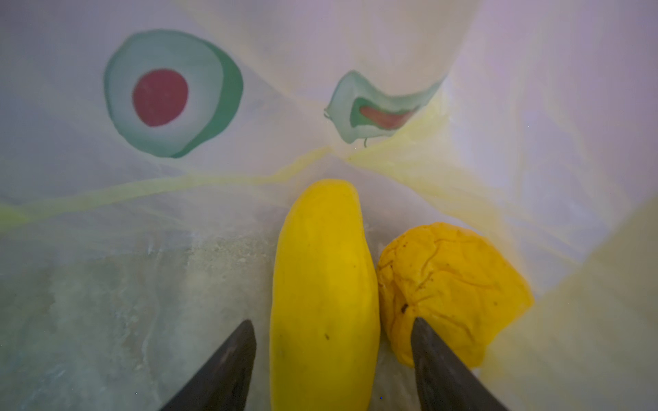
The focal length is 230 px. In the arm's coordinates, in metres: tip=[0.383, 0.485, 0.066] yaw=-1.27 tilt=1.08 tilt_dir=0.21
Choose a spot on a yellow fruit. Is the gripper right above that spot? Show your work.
Yellow fruit: pixel (320, 257)
Spot straight below the gripper: (327, 332)
Offset right in the picture ≈ -0.003 m
Offset up in the picture ≈ 0.029 m
Picture right, in the arm's axes = (cos(yaw), sin(yaw)) = (cos(-1.27), sin(-1.27)) = (0.296, -0.955)
Picture up, in the arm's axes = (-sin(yaw), cos(yaw)) = (0.955, 0.296)
Move = offset right × picture right + offset up × picture up = -0.003 × (0.296, -0.955) + 0.029 × (0.955, 0.296) = (0.027, 0.011) m
New position = tip + move = (0.383, 0.485) + (0.027, 0.011) = (0.410, 0.496) m
Distance to move = √(0.027² + 0.011²) = 0.029 m
Lined up (within 0.02 m)? 0.029 ≥ 0.02, so no
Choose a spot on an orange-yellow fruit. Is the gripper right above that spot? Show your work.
Orange-yellow fruit: pixel (448, 278)
Spot straight below the gripper: (327, 332)
Offset right in the picture ≈ 0.058 m
Offset up in the picture ≈ 0.022 m
Picture right, in the arm's axes = (cos(yaw), sin(yaw)) = (cos(-1.27), sin(-1.27)) = (0.296, -0.955)
Picture up, in the arm's axes = (-sin(yaw), cos(yaw)) = (0.955, 0.296)
Move = offset right × picture right + offset up × picture up = 0.058 × (0.296, -0.955) + 0.022 × (0.955, 0.296) = (0.038, -0.049) m
New position = tip + move = (0.383, 0.485) + (0.038, -0.049) = (0.421, 0.436) m
Distance to move = √(0.038² + (-0.049)²) = 0.062 m
Lined up (within 0.02 m)? 0.062 ≥ 0.02, so no
